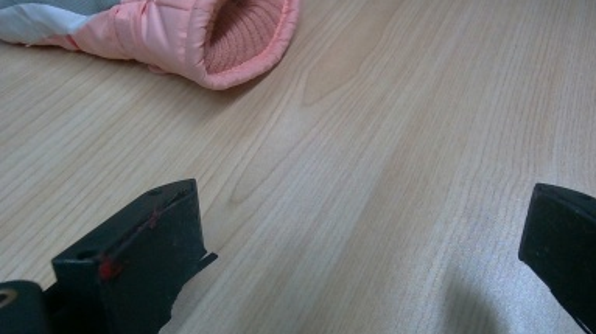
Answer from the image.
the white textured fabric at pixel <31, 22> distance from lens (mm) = 179
